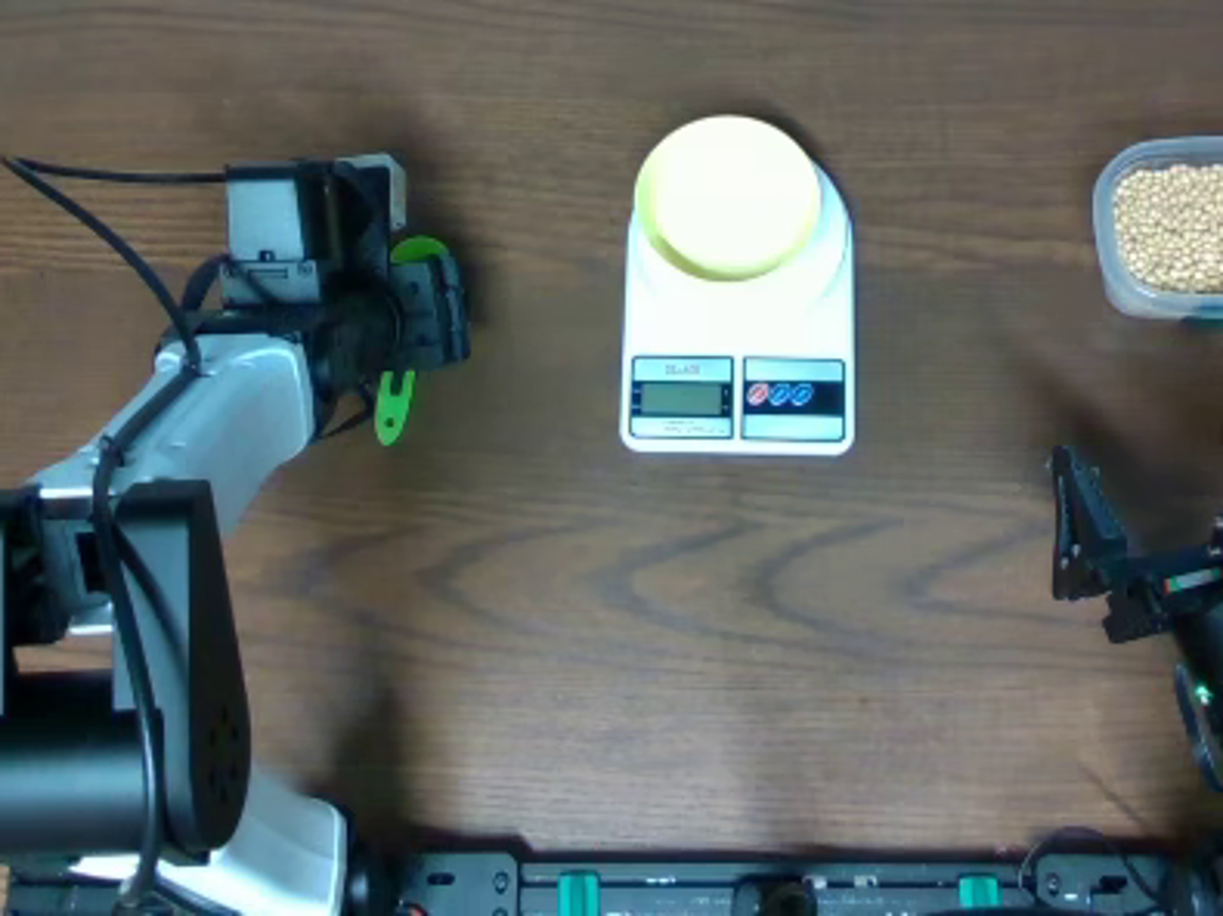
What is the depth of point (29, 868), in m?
0.495
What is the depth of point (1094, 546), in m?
0.688
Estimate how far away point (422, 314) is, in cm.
84.5
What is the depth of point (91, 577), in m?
0.502
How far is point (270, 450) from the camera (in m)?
0.629
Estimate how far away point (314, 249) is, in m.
0.746
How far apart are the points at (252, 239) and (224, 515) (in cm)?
20.3
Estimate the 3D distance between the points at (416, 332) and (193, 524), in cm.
38.3
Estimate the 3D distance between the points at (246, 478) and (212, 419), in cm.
4.0
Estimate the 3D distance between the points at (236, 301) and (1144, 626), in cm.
49.0
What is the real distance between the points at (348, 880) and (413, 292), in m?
0.331
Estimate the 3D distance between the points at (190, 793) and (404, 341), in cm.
42.1
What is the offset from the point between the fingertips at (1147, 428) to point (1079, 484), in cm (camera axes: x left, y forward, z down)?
4.6, -3.4, 2.7
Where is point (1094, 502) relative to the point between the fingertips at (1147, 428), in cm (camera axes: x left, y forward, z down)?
4.2, -4.4, 3.5
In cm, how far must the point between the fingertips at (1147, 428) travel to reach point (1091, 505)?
7.3
